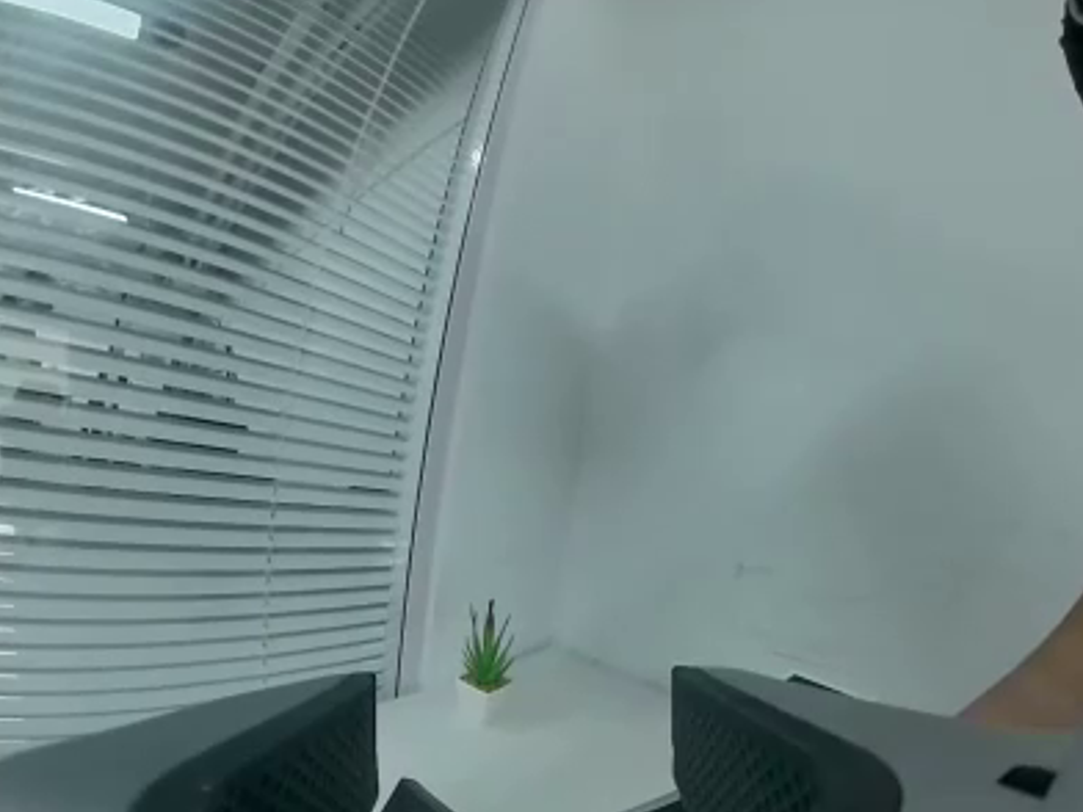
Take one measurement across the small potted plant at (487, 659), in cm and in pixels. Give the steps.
True size ≈ 10.9 cm
Endpoints: (480, 708), (494, 615)
Apparent size = √((494 - 480)² + (708 - 615)²) = 94 px
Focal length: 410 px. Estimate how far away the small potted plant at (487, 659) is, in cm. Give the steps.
Distance from the camera = focal length × true size / apparent size = 410 × 10.9 / 94 = 47.5 cm
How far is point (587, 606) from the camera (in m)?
0.674
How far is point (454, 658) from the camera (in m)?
0.542
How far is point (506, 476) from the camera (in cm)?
59.7
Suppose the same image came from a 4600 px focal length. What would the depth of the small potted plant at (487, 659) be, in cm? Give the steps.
Distance from the camera = focal length × true size / apparent size = 4600 × 10.9 / 94 = 533.4 cm
